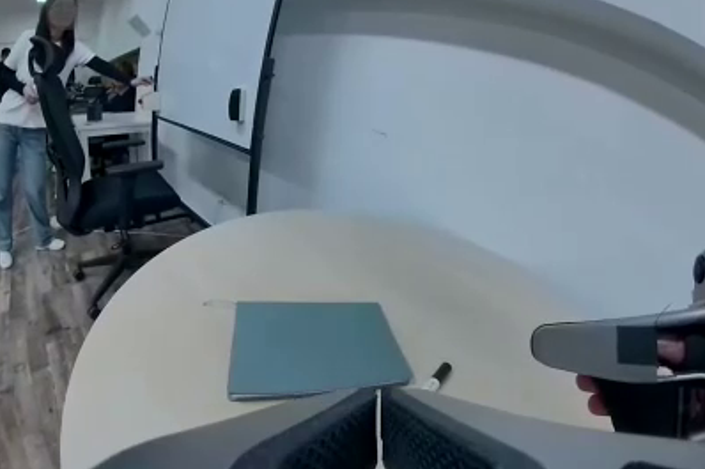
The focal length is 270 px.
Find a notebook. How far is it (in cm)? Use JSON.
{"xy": [291, 347], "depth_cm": 33.4}
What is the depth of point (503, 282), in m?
0.680
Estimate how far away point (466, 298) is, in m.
0.562
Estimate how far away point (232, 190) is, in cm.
150.2
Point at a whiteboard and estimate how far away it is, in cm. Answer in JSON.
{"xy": [227, 55], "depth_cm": 80.2}
